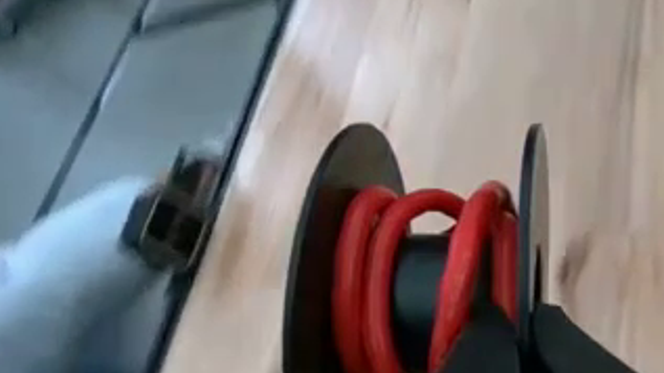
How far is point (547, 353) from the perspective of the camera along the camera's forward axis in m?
0.080

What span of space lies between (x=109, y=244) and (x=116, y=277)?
0.024 meters

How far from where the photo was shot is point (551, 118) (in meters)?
0.388

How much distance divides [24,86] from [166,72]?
3.134 feet

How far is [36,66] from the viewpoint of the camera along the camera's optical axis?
3103 millimetres

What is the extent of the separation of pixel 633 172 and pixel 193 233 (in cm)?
30.7

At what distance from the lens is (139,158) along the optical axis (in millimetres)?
2243

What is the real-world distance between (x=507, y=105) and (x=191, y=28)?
7.292ft

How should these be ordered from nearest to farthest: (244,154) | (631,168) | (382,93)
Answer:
(631,168) < (382,93) < (244,154)

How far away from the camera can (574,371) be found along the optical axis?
0.074 meters

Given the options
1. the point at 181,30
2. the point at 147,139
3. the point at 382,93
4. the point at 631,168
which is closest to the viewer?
the point at 631,168

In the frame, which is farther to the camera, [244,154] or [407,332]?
[244,154]

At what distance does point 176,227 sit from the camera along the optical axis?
1.627 feet

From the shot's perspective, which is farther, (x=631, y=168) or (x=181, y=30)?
(x=181, y=30)

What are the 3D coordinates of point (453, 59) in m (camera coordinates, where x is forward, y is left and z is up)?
(0.465, -0.085, 0.087)

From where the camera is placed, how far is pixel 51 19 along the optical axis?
3.298 m

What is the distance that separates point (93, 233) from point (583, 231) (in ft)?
1.107

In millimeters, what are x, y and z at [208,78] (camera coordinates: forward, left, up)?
(2254, 375, 337)

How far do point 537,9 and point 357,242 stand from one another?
369 mm

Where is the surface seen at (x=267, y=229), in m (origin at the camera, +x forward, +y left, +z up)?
(0.488, 0.043, -0.031)

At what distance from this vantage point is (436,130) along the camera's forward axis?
44.0 cm

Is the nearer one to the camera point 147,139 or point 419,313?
point 419,313

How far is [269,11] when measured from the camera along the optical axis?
2257 mm
